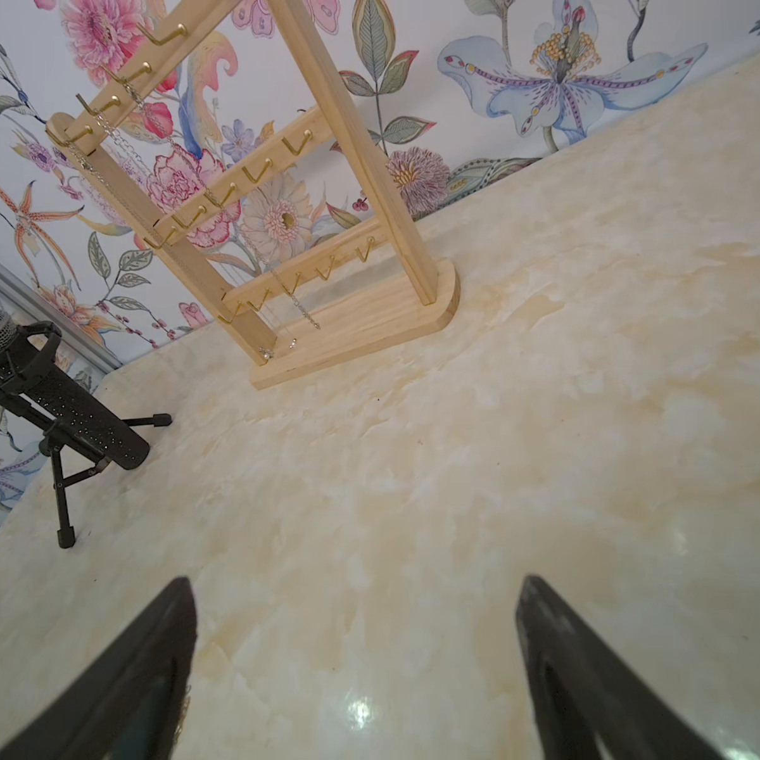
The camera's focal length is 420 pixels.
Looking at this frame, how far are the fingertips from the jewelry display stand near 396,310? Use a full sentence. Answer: The Euclidean distance from the gripper fingertips to the jewelry display stand near 396,310 is 32.6 centimeters.
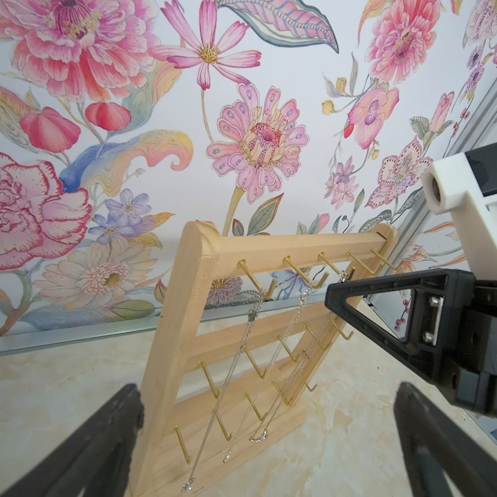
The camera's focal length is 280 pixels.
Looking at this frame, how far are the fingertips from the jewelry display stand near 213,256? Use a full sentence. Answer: The Euclidean distance from the gripper fingertips to the jewelry display stand near 213,256 is 7.4 centimeters.
